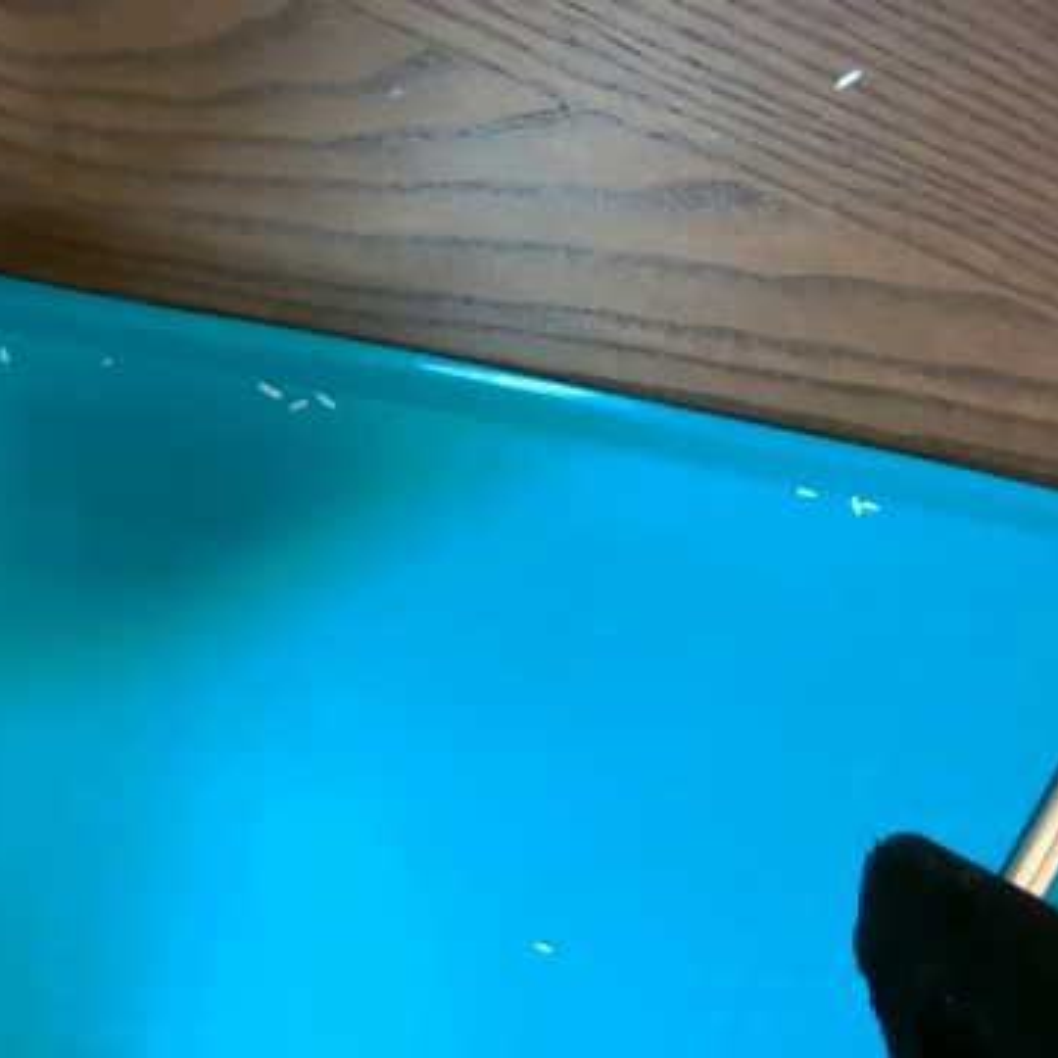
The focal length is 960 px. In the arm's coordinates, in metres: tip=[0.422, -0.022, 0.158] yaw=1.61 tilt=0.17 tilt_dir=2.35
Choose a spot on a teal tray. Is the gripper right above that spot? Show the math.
Teal tray: at (415, 703)
Where the gripper would land: (328, 453)
Offset right in the picture ~ 0.023 m
Offset up in the picture ~ -0.075 m
Picture right, in the arm's axes = (cos(yaw), sin(yaw)) = (cos(1.61), sin(1.61)) = (-0.039, 0.999)
Picture up, in the arm's axes = (-sin(yaw), cos(yaw)) = (-0.999, -0.039)
Move = offset right * picture right + offset up * picture up = 0.023 * (-0.039, 0.999) + (-0.075) * (-0.999, -0.039) = (0.074, 0.026) m
New position = tip + move = (0.422, -0.022) + (0.074, 0.026) = (0.496, 0.004) m
Distance to move = sqrt(0.074**2 + 0.026**2) = 0.078 m
Lined up (within 0.02 m)? 0.078 >= 0.02, so no
